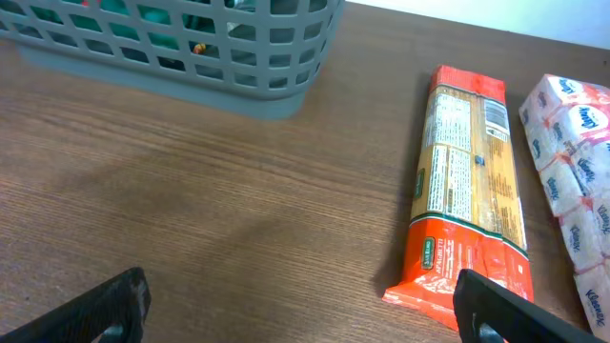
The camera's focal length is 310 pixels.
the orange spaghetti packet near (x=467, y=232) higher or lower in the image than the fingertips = higher
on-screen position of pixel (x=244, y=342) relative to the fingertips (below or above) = below
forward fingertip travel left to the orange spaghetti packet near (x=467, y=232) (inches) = 4.2
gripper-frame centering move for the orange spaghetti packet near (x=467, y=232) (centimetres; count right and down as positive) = [11.5, 5.8]
